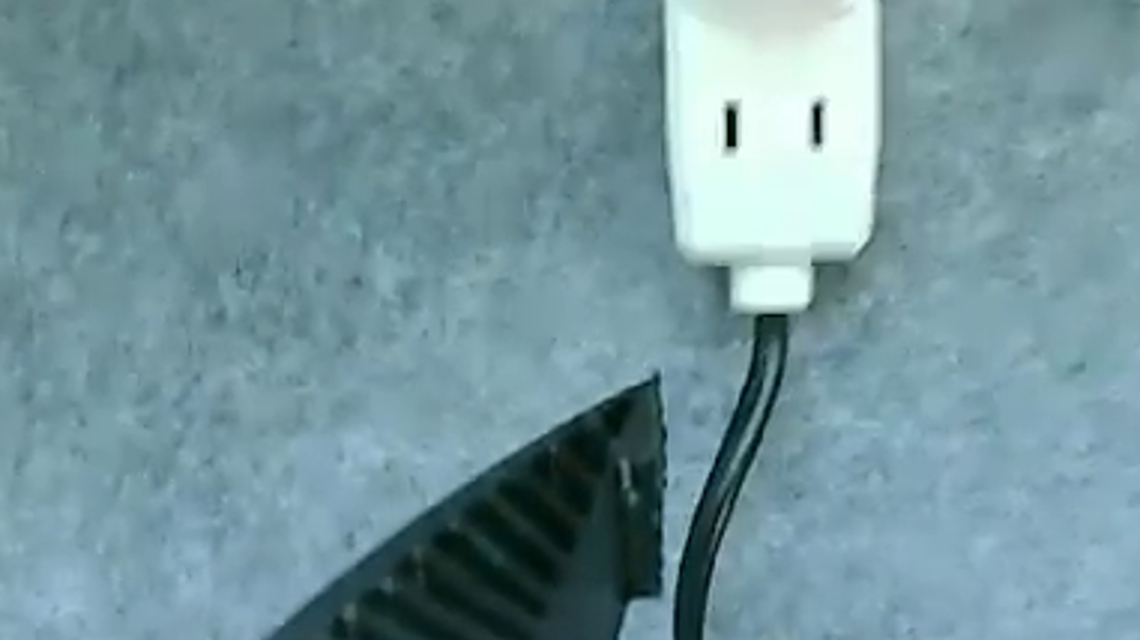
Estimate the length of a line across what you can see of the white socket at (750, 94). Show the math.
Physical size ≈ 2.8 cm
Opposite edges: (665, 94), (881, 94)
Size in the image = 881 − 665 = 216 px
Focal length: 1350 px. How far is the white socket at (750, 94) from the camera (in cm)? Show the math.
Distance from the camera = focal length × physical size / size in the image = 1350 × 2.8 / 216 = 17.5 cm
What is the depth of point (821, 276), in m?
0.202
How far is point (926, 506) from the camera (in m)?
0.201
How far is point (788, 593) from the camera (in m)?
0.207
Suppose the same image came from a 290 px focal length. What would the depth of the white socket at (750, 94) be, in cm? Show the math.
Distance from the camera = focal length × physical size / size in the image = 290 × 2.8 / 216 = 3.8 cm
